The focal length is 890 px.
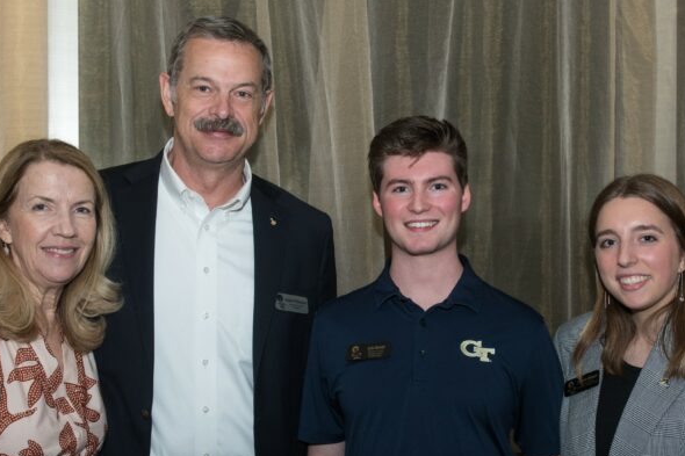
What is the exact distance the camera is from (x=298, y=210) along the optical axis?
271 cm

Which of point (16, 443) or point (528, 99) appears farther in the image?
point (528, 99)

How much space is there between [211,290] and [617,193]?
3.73 feet

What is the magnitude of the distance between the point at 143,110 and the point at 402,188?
1056mm

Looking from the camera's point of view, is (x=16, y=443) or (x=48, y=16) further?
(x=48, y=16)

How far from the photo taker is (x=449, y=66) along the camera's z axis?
323cm

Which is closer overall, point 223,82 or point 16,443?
point 16,443

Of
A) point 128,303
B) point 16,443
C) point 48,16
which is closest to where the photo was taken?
point 16,443

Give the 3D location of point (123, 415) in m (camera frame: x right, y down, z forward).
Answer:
(-0.58, 0.50, 2.37)

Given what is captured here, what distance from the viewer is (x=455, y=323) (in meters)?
2.26

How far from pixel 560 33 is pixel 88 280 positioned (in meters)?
1.96

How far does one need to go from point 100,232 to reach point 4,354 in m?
0.44

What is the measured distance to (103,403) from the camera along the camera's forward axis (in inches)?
93.5

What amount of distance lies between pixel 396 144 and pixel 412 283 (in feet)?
1.22

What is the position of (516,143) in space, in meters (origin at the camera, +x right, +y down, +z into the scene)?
(0.64, -0.31, 3.27)

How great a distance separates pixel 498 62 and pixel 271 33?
2.78ft

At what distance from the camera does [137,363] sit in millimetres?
2357

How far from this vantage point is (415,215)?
2.28 meters

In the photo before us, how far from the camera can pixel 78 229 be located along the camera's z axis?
2.28 meters

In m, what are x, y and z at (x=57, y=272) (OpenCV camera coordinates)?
(-0.71, 0.11, 2.23)

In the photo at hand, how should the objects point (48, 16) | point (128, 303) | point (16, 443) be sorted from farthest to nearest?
1. point (48, 16)
2. point (128, 303)
3. point (16, 443)

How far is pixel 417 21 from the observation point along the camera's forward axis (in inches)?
126

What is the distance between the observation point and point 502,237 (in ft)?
10.7
